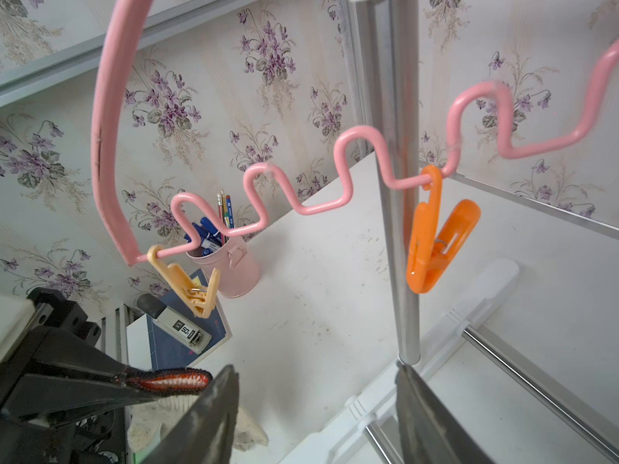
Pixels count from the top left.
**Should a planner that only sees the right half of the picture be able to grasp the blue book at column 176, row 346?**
No

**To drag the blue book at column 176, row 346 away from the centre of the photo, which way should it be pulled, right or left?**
Left

